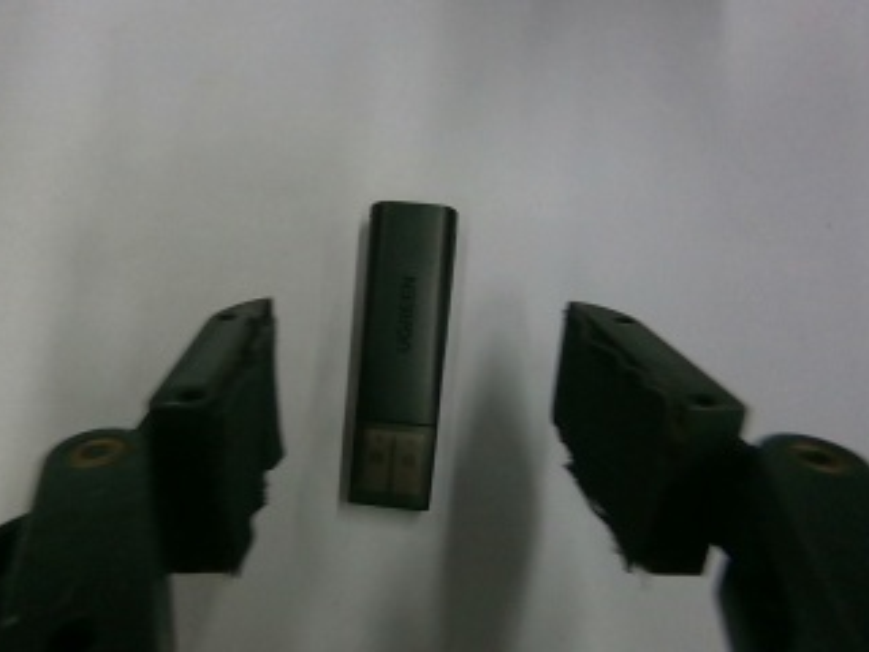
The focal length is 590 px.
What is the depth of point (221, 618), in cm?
11.6
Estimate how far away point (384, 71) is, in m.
0.140
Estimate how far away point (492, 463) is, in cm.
12.1
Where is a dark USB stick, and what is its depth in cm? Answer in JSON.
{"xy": [414, 226], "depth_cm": 12.4}
